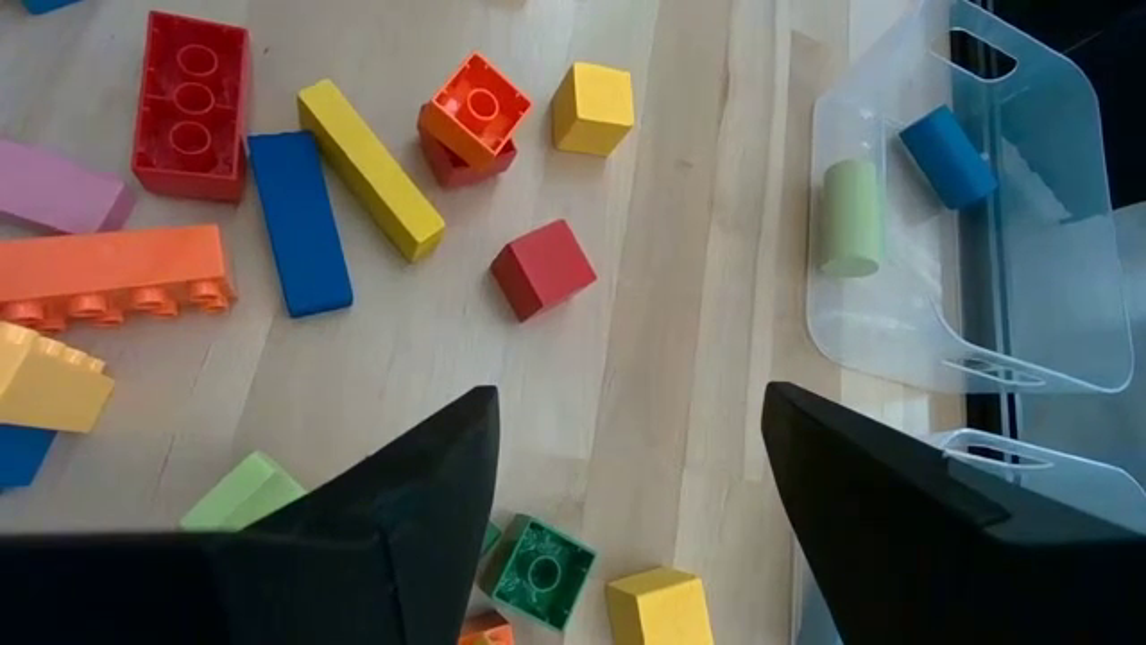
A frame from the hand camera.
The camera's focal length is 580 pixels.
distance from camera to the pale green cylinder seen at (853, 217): 0.313m.
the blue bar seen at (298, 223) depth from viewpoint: 0.225m.
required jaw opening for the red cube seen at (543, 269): 0.040m.
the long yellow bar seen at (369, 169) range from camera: 0.230m.
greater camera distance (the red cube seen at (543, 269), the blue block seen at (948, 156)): The blue block.
